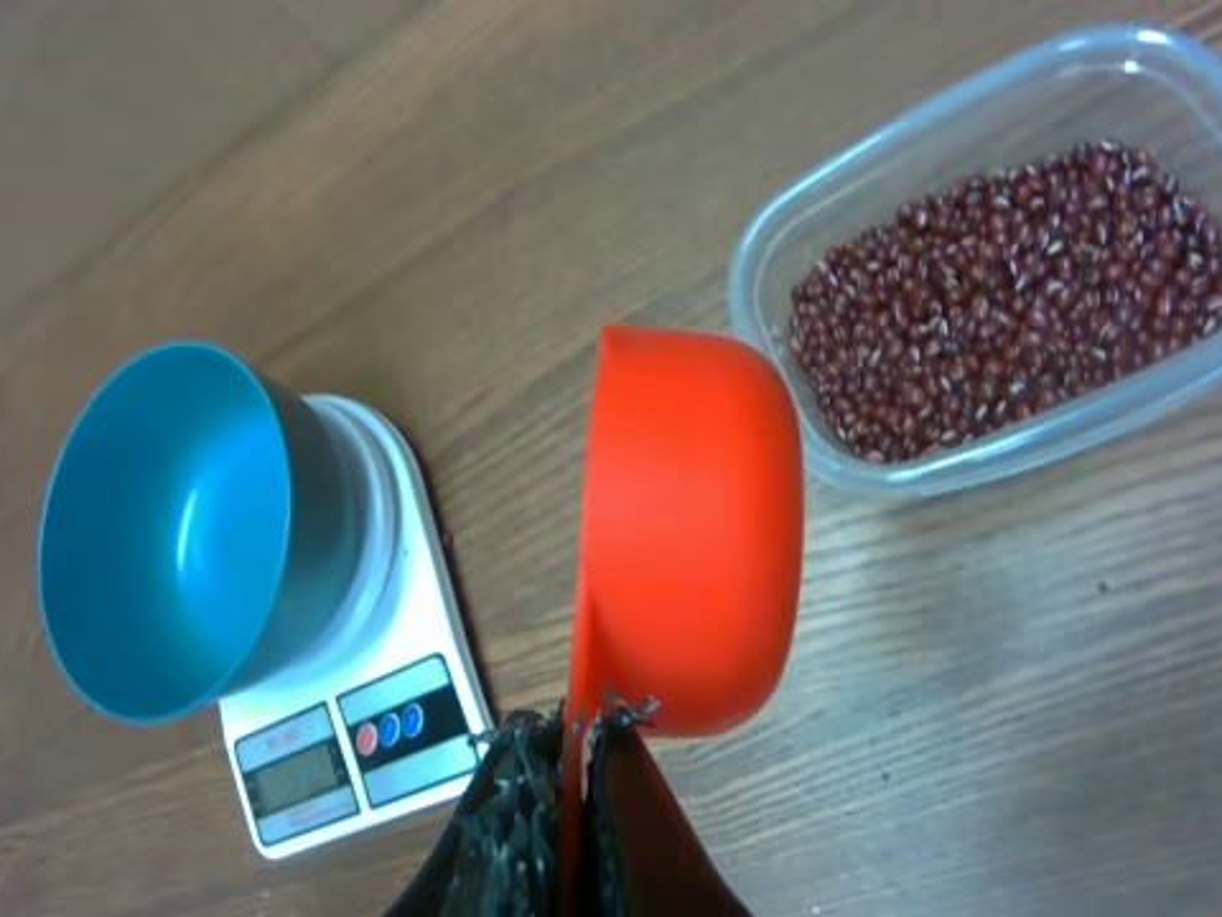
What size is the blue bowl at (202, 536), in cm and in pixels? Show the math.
Real size ≈ 16.6 cm
Opposite edges: (89, 699), (286, 390)
Size in pixels = √((286 − 89)² + (699 − 390)²) = 366 px
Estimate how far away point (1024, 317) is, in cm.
27.0
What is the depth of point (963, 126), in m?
0.28
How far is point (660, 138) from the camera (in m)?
0.40
